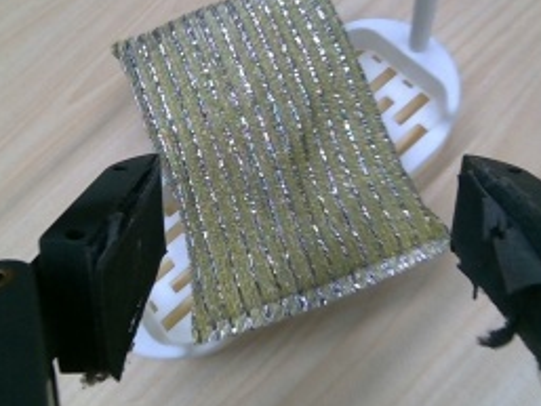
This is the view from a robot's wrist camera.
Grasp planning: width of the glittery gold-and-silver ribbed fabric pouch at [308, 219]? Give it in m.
I'd estimate 0.080m.
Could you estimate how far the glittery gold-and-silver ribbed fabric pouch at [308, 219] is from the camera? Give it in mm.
159mm or so.
